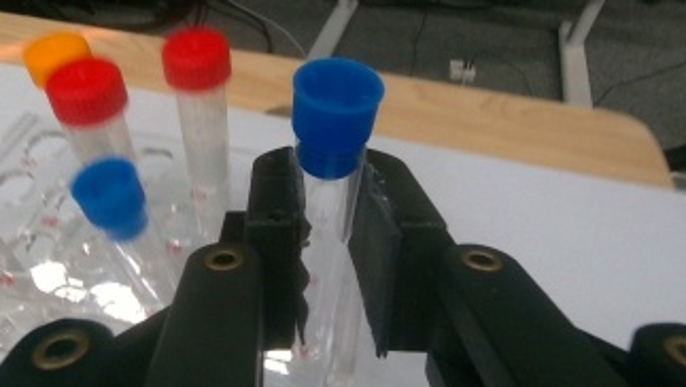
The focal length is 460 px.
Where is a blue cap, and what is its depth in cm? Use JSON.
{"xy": [338, 86], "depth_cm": 7.2}
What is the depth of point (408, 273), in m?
0.075
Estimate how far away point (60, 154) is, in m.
0.190
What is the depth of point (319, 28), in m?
1.615
